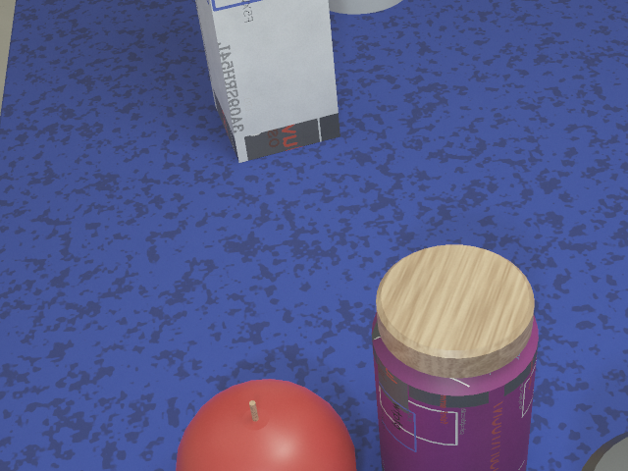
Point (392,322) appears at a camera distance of 14.4 in.
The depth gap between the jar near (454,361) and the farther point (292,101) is 10.2 in.
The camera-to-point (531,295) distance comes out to 14.6 in.
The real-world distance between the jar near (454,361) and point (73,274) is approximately 11.3 in.
